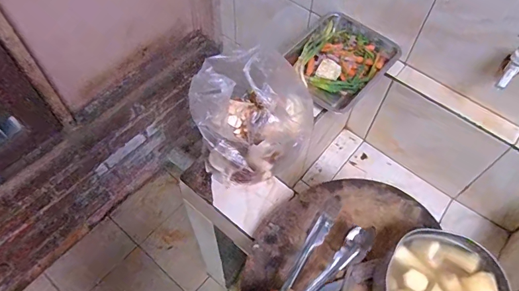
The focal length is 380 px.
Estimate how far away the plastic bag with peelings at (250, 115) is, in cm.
74.1
